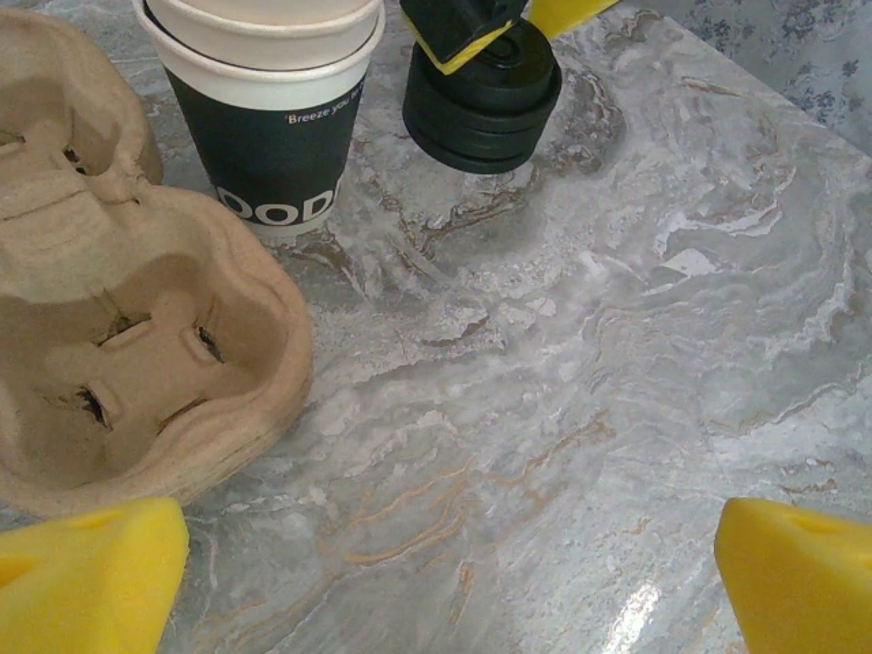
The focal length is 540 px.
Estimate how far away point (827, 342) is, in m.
0.327
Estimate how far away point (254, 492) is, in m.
0.220
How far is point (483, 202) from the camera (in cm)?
31.8
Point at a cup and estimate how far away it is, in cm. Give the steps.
Location: (274, 47)
Edges: (172, 35), (369, 35)
Apparent size = 369 - 172 = 197 px
Physical size: about 6.5 cm
Depth = focal length * physical size / apparent size = 540 * 6.5 / 197 = 17.8 cm
